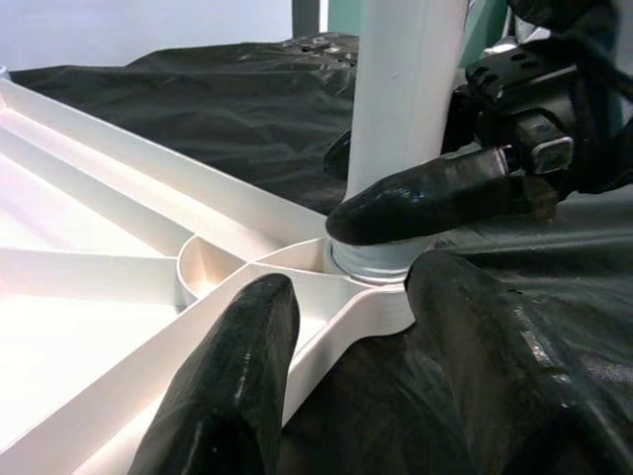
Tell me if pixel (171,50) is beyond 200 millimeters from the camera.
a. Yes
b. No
a. Yes

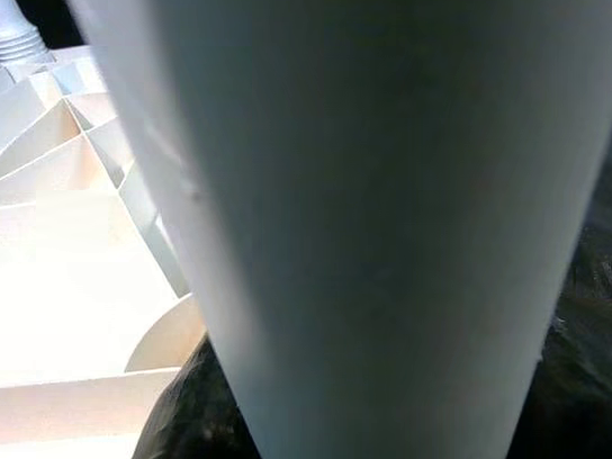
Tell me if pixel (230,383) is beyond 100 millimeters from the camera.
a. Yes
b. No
b. No

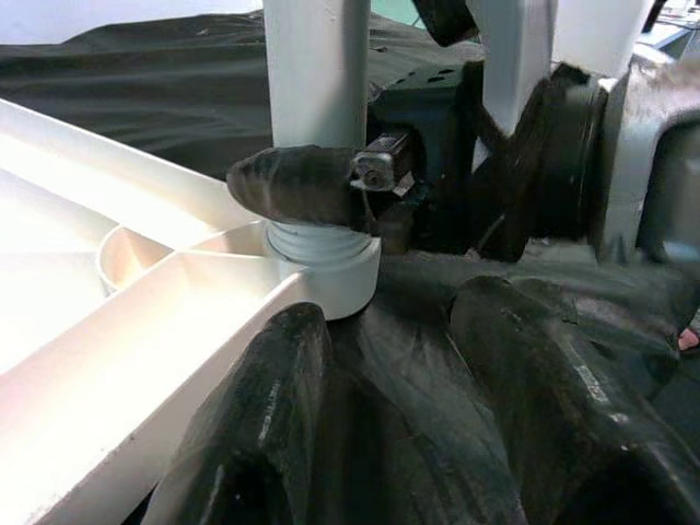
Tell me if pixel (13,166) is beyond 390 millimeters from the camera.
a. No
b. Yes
a. No

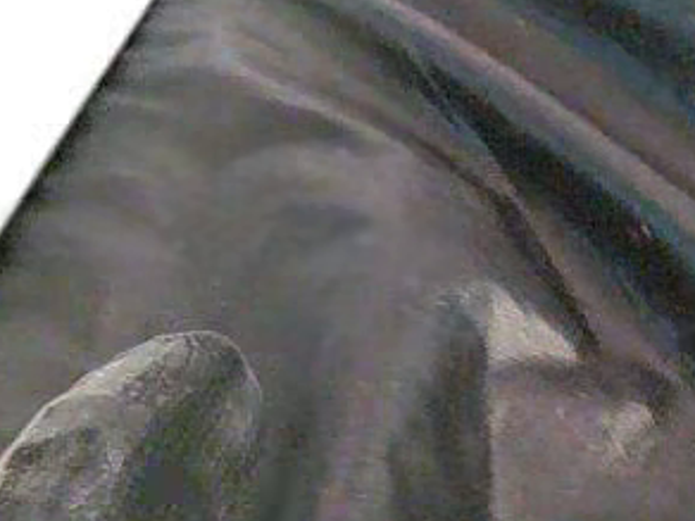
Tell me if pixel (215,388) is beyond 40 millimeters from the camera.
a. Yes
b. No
a. Yes

